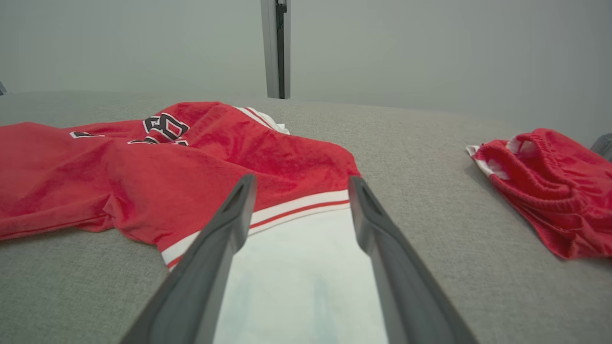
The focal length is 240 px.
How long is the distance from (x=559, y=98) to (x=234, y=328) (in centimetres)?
93.1

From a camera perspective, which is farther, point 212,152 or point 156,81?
point 156,81

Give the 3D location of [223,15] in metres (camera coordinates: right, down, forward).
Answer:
(-0.210, -0.397, 0.594)

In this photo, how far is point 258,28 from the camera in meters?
0.61

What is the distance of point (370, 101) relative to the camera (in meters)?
0.69

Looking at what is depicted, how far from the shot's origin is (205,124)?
22.3 cm

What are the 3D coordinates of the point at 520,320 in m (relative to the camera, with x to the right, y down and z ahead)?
(0.135, 0.095, 0.139)

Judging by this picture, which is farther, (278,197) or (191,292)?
(278,197)

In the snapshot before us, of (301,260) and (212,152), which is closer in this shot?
(301,260)

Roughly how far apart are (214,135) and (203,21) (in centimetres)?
56.8

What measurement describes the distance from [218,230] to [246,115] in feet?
0.50

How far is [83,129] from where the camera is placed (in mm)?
260

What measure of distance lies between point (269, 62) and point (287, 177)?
558mm

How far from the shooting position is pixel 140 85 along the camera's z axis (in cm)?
72.8

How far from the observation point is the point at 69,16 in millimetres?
614

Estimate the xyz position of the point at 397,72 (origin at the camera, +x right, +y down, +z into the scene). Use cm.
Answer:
(25.3, -26.5, 64.0)

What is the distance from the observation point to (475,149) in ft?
0.89

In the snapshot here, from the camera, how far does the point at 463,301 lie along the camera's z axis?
0.15m

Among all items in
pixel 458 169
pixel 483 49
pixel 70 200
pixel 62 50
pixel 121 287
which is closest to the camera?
pixel 121 287

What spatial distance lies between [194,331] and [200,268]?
1.6 centimetres

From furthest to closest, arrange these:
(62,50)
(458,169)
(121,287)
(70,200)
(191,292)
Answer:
(62,50)
(458,169)
(70,200)
(121,287)
(191,292)

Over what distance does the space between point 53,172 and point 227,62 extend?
573 mm

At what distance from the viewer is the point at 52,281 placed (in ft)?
0.47
